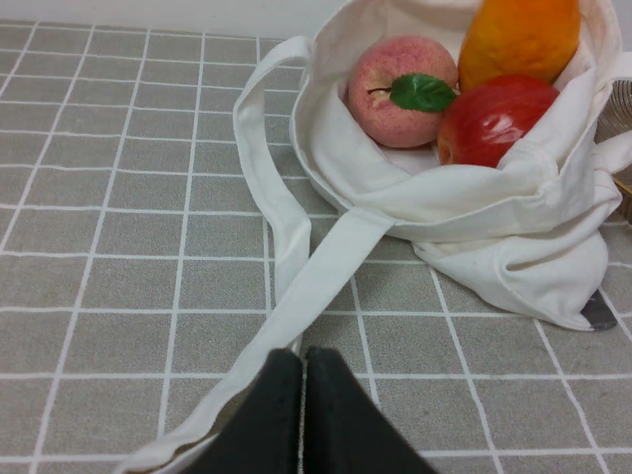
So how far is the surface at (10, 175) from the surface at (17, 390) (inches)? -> 6.3 in
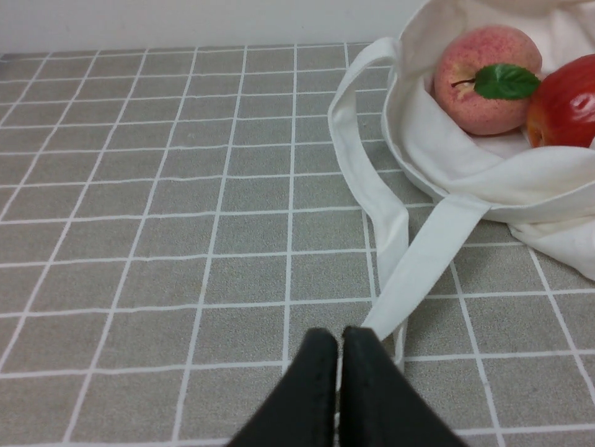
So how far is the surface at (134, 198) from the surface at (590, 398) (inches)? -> 11.5 in
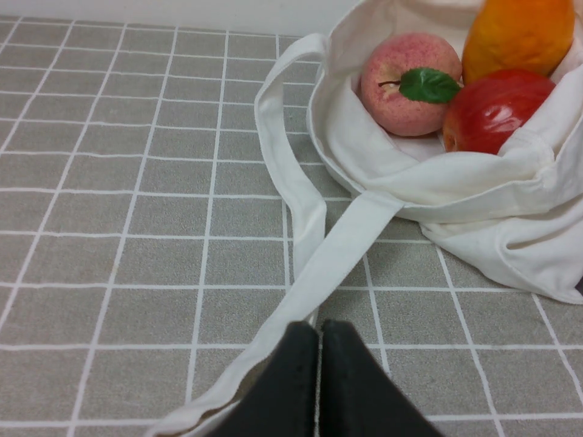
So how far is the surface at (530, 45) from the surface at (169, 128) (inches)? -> 10.1 in
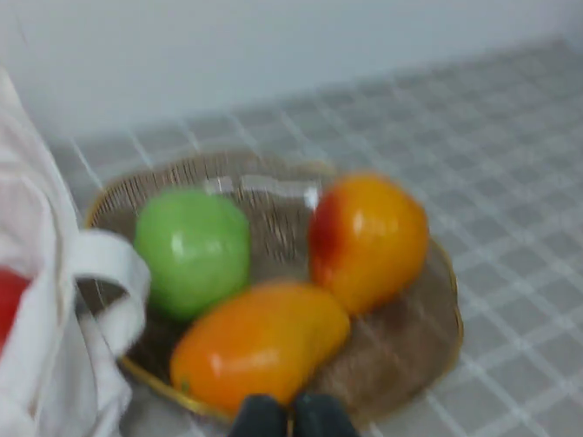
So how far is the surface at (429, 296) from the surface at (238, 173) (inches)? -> 6.6 in
